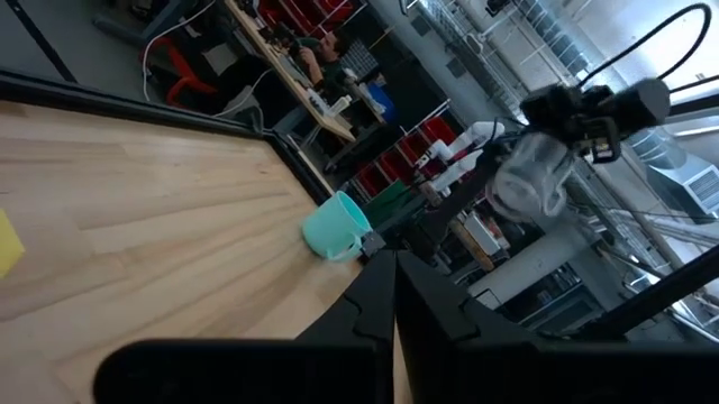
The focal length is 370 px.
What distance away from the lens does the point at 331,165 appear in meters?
4.701

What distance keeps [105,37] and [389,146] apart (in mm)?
3028

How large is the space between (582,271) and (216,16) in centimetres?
491.2

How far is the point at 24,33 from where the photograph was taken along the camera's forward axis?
6.233 ft

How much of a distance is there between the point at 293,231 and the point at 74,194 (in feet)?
1.098

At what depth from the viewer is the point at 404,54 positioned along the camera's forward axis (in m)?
4.678

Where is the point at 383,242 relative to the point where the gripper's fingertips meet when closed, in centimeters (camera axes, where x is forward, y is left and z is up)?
(70.0, -3.8, -6.3)

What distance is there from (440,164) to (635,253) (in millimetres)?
3045

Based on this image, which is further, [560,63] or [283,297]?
[560,63]

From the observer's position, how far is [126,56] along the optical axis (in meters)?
2.563

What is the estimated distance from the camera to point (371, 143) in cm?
466.6

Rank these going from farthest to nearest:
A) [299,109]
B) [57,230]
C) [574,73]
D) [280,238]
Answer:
[574,73]
[299,109]
[280,238]
[57,230]

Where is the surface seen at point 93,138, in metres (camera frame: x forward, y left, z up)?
(0.355, 0.265, 0.067)

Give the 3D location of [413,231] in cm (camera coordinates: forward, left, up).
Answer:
(74.0, -10.5, -5.2)

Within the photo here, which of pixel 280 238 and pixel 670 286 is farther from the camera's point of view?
pixel 670 286

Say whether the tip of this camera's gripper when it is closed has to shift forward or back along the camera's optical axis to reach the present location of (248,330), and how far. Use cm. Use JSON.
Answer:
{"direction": "forward", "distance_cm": 24.3}

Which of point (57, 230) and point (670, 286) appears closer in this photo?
point (57, 230)

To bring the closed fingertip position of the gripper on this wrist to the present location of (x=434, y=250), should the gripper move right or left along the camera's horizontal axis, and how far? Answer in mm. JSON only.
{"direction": "right", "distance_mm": 135}

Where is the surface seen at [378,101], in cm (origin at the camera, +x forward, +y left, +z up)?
(458.0, -20.2, 131.6)

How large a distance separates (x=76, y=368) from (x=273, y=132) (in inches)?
26.71

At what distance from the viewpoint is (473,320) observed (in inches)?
2.53

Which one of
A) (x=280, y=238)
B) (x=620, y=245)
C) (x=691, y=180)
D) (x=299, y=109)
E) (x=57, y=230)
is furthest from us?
(x=620, y=245)

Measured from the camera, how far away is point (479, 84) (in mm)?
4628

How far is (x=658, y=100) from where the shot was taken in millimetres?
486

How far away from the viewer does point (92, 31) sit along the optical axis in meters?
2.417

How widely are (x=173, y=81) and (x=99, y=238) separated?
2878 millimetres

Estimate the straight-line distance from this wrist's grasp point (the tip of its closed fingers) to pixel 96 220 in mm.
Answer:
291
